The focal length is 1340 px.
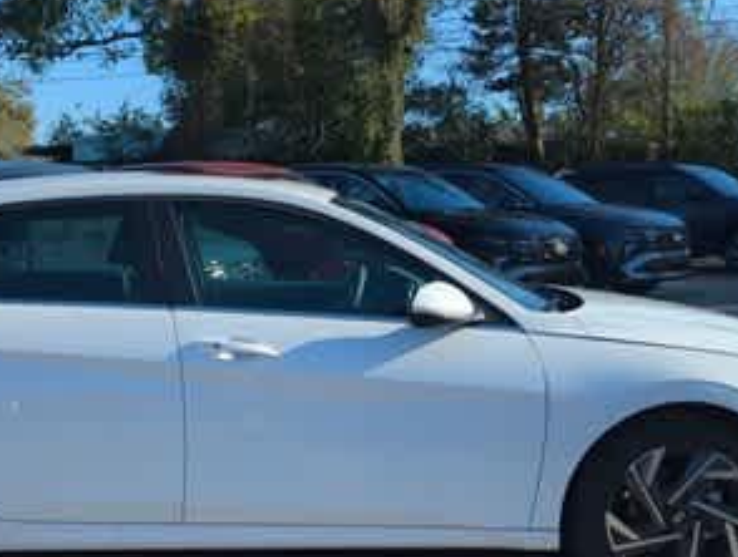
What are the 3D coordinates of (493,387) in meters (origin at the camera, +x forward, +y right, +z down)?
(4.71, 0.43, 0.38)

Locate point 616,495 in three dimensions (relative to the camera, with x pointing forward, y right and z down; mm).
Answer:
(4808, 868, 770)

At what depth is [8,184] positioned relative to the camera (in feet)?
16.1

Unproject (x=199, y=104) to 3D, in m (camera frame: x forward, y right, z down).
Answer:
(31.86, -4.02, -4.12)

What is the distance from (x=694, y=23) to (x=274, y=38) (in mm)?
10585

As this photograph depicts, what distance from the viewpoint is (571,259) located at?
14.3 meters

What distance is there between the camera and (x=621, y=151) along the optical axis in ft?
96.0

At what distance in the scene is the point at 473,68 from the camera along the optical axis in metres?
32.3

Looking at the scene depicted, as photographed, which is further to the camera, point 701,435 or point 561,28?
point 561,28

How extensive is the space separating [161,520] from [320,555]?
1.03 metres

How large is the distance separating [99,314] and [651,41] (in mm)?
26867

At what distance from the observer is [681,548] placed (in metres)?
4.83

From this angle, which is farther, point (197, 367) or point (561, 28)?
point (561, 28)

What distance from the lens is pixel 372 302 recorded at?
15.8 feet

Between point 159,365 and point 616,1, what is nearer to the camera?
point 159,365

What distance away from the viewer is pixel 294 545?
15.4 ft

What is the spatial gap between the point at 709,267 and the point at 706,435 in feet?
51.1

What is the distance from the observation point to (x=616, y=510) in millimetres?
4819

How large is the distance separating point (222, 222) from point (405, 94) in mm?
25864

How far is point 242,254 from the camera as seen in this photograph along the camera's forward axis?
4.84 m

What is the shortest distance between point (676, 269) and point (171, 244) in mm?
11905
